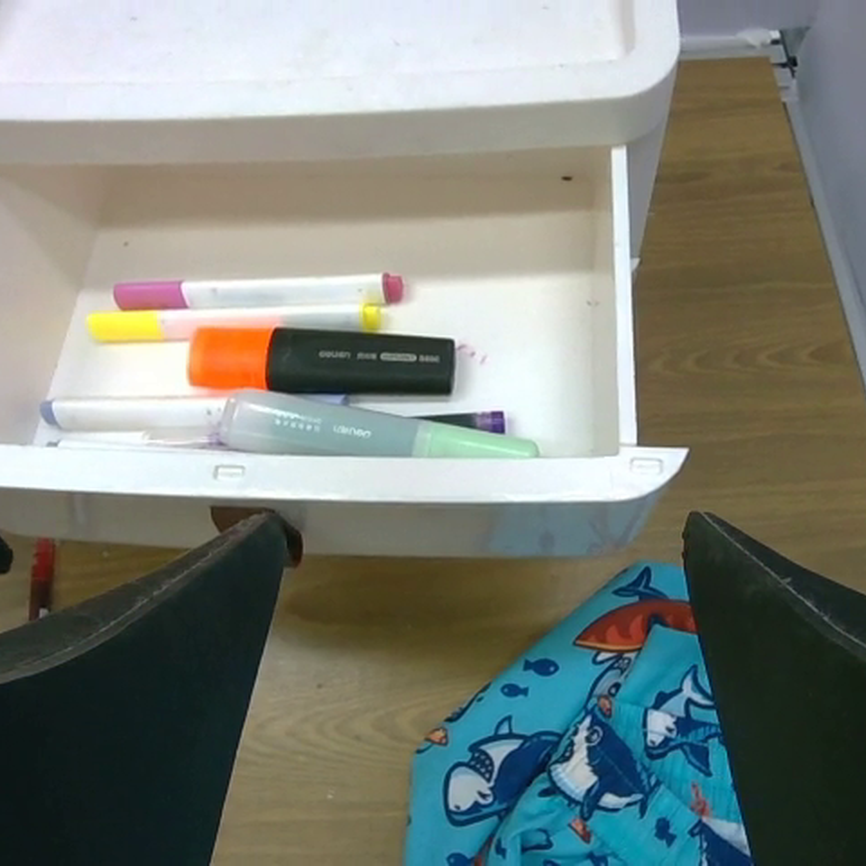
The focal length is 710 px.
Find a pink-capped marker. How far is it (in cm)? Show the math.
Location: (381, 289)
Opposite edges: (114, 295), (403, 288)
Span in the image = sqrt((403 - 114)^2 + (295 - 288)^2) = 289 px
Actual span: about 12.2 cm
Distance from the camera = focal length * actual span / span in the image = 710 * 12.2 / 289 = 30.0 cm
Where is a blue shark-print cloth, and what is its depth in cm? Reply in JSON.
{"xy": [585, 758], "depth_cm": 33.8}
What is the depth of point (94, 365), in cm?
29.5
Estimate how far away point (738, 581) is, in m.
0.11
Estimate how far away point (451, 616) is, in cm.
40.7
